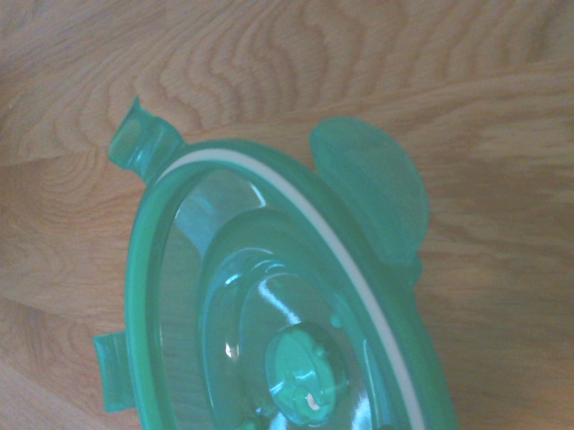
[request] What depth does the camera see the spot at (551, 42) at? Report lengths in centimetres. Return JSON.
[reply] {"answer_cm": 13.1}
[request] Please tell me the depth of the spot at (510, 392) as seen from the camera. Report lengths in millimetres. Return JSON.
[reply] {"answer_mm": 139}
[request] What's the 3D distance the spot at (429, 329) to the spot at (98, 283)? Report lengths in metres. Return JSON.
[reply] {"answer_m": 0.207}
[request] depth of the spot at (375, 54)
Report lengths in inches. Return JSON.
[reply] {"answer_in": 6.6}
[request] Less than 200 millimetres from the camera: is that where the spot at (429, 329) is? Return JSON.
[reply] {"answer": true}
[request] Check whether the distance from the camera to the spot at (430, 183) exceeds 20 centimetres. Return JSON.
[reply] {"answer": false}
